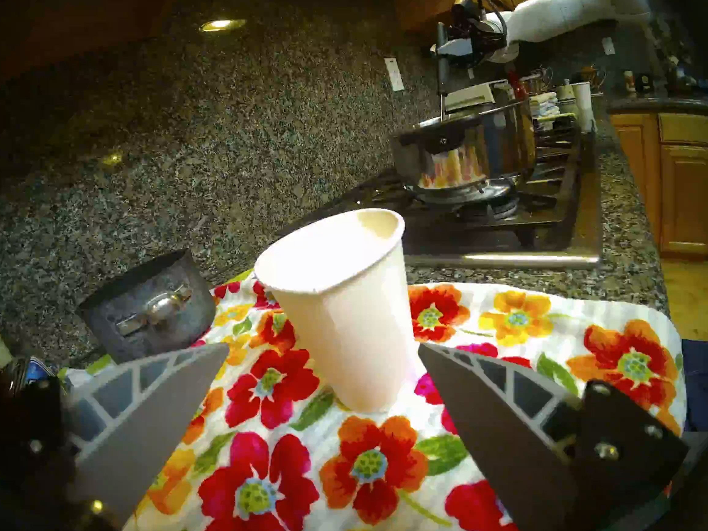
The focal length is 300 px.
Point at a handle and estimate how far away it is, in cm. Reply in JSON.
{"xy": [169, 302], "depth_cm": 30.9}
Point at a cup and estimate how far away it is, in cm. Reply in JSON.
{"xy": [340, 325], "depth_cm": 13.8}
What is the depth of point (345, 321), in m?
0.137
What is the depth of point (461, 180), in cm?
31.6
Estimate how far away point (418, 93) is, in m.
1.045
